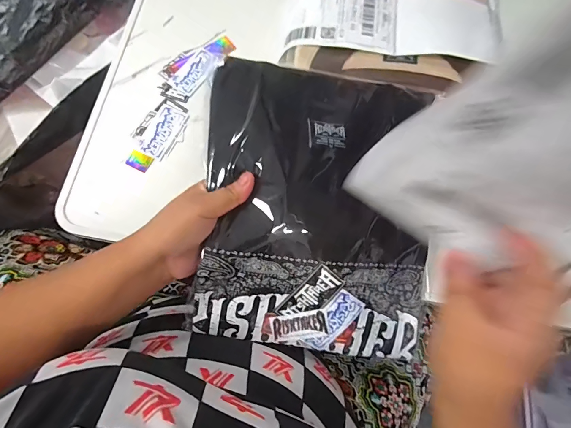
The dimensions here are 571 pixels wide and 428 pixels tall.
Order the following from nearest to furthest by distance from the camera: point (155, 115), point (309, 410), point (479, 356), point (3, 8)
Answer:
point (479, 356)
point (309, 410)
point (155, 115)
point (3, 8)

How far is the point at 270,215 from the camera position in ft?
0.93

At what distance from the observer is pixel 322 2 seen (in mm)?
395

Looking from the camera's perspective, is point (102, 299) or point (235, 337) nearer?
point (102, 299)

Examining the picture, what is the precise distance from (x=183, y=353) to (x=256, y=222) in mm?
131

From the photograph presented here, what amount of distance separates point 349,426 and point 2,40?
0.61 meters

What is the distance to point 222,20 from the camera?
0.42 meters

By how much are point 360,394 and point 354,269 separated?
175 mm

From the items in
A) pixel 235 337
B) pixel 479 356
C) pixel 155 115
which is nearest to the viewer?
pixel 479 356

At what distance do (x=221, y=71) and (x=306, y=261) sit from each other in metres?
0.18

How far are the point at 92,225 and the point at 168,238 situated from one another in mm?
138

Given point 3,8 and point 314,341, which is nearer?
point 314,341

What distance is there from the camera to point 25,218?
42.3 centimetres

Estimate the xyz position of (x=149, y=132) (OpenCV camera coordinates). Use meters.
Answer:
(-0.154, -0.092, 0.370)

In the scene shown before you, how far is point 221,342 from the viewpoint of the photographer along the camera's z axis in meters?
0.31

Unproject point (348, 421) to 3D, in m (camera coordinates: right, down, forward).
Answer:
(0.059, 0.197, 0.320)

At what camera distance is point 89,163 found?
352mm

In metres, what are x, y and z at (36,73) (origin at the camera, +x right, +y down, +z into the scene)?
(-0.340, -0.191, 0.435)

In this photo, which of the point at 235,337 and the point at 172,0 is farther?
the point at 172,0

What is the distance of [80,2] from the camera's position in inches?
17.04

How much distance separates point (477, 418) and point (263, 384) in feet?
0.51

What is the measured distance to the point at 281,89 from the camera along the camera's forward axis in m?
0.30

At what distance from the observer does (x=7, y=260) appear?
0.39 meters
